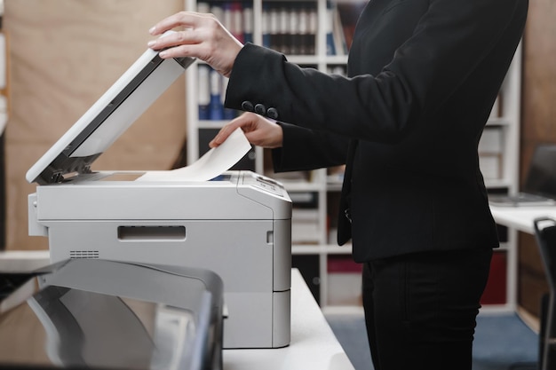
Under 10 feet from the camera, the printer at pixel (167, 212)?
Answer: yes
Which sits further from the lens, the white sheet of paper or point (483, 11)?
Answer: the white sheet of paper
Along the viewing direction, how far away is the open scanner lid at pixel (108, 118), in feet?
Answer: 5.0 feet
Distance of point (456, 286) from the lens, in feet?
Answer: 4.9 feet
Which is the far one, point (353, 160) or point (328, 106)?
Answer: point (353, 160)
